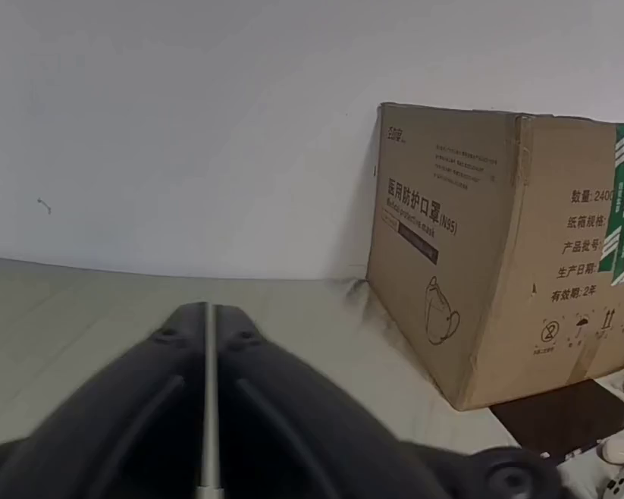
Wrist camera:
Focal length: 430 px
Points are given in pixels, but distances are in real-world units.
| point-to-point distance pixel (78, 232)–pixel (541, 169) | 43 in |
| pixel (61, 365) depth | 27 in |
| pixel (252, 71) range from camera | 41 in |
